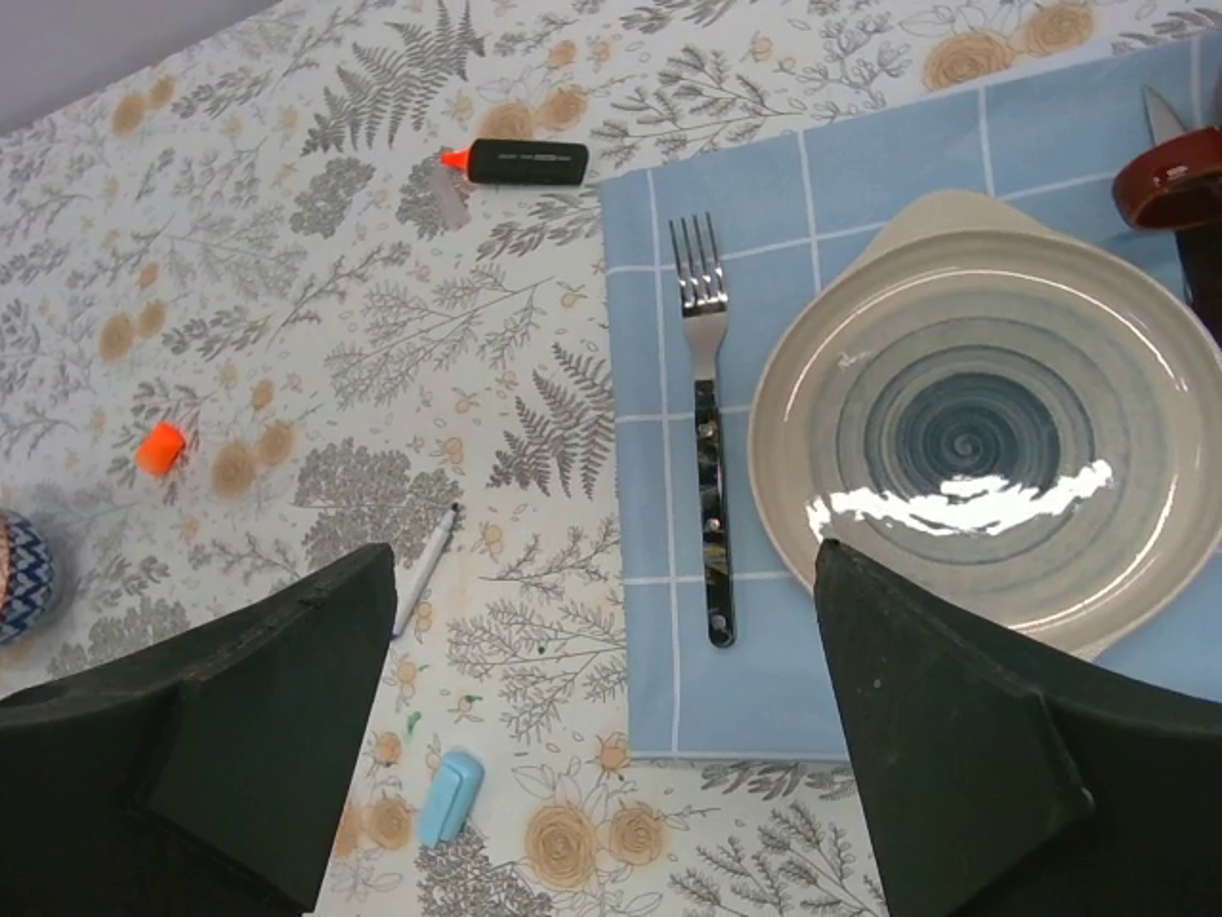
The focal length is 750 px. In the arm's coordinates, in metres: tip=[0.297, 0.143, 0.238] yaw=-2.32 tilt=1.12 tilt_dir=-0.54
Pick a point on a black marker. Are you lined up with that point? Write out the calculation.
Black marker: pixel (520, 163)
Going straight down, the gripper lands at: (801, 598)
Gap right in the image ≈ -0.147 m
Gap up in the image ≈ 0.253 m
Image right, in the arm's axes = (cos(yaw), sin(yaw)) = (cos(-2.32), sin(-2.32)) = (-0.681, -0.732)
Image up, in the arm's axes = (-sin(yaw), cos(yaw)) = (0.732, -0.681)
Move = gap right * image right + gap up * image up = -0.147 * (-0.681, -0.732) + 0.253 * (0.732, -0.681) = (0.285, -0.065) m
New position = tip + move = (0.297, 0.143) + (0.285, -0.065) = (0.582, 0.078) m
Length of the move = sqrt(0.285^2 + (-0.065)^2) = 0.292 m
Lined up (within 0.02 m)? 0.292 >= 0.02, so no
